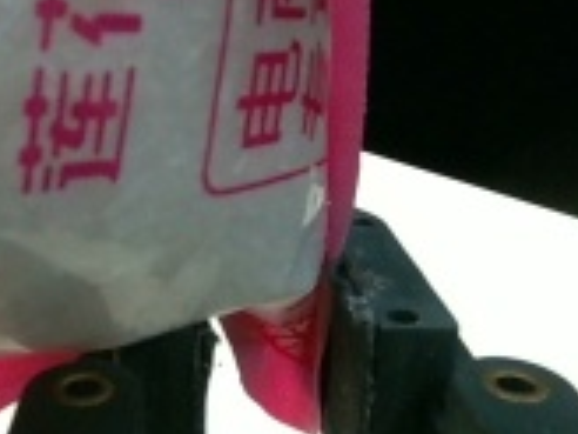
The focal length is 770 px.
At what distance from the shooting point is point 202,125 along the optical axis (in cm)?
6.7

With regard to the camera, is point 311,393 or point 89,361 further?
point 311,393

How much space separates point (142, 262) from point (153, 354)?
12 mm

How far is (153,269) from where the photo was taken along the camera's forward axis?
7.2 cm

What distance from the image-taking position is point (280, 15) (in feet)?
0.22

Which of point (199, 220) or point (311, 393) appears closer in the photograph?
point (199, 220)

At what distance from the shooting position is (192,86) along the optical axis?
0.07 metres

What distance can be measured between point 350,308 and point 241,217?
0.02 metres

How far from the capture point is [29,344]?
0.07 metres

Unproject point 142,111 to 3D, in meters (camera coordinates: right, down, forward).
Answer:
(-0.012, -0.009, 0.062)

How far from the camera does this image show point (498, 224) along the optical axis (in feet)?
1.00

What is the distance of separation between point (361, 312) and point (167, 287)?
20mm

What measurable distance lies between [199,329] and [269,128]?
2.3 centimetres

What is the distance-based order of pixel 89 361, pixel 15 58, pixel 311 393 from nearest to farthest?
pixel 15 58
pixel 89 361
pixel 311 393

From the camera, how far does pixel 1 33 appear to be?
5.1cm

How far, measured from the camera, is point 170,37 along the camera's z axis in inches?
2.40

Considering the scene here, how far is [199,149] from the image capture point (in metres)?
0.07

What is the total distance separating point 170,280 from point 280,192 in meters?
0.01

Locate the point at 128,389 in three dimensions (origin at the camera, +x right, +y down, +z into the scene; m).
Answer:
(-0.015, 0.016, 0.069)

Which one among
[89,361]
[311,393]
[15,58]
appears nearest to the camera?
[15,58]

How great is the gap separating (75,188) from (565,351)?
22.2 cm

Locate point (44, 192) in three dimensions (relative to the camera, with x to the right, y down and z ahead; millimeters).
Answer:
(-20, -2, 60)
